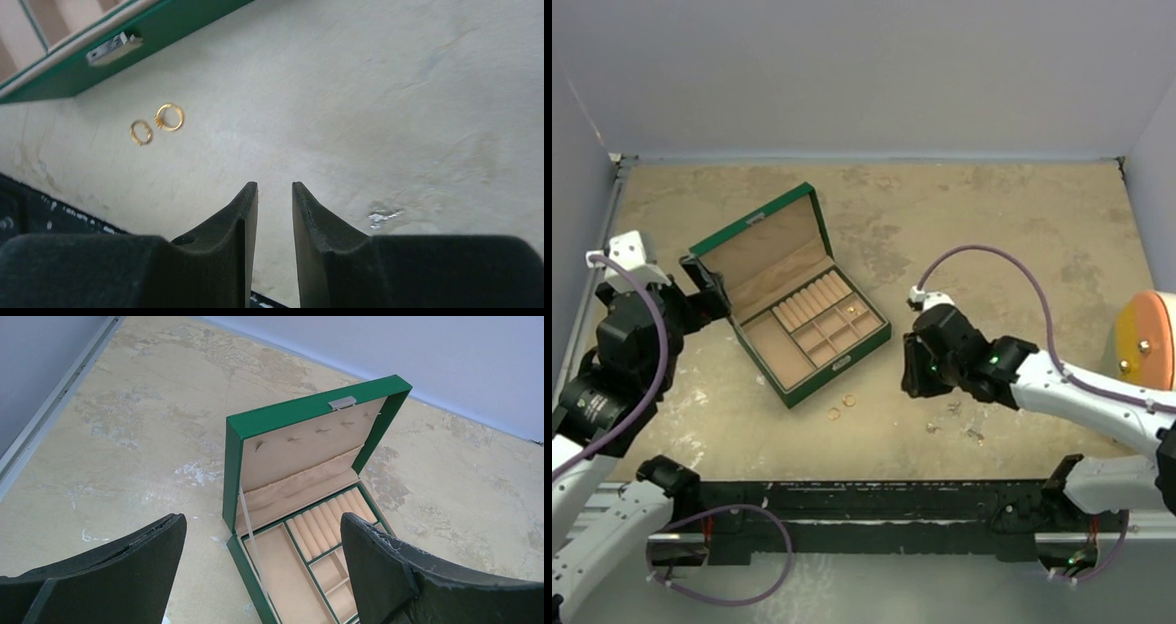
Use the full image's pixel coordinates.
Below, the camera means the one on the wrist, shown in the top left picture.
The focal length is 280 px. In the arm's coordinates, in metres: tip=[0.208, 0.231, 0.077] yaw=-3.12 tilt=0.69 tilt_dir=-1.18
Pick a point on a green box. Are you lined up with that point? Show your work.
Green box: at (160, 29)
Where the gripper would land if lowered vertically: (300, 156)
Offset right in the picture ≈ -0.084 m
Offset up in the picture ≈ 0.088 m
Picture right, in the arm's axes = (cos(yaw), sin(yaw)) = (cos(-3.12), sin(-3.12)) = (-1.000, -0.022)
Picture up, in the arm's axes = (-sin(yaw), cos(yaw)) = (0.022, -1.000)
Move = offset right × picture right + offset up × picture up = -0.084 × (-1.000, -0.022) + 0.088 × (0.022, -1.000) = (0.086, -0.086) m
New position = tip + move = (0.208, 0.231) + (0.086, -0.086) = (0.294, 0.145) m
Distance to move = √(0.086² + (-0.086)²) = 0.122 m
Lined up (within 0.02 m)? 0.122 ≥ 0.02, so no
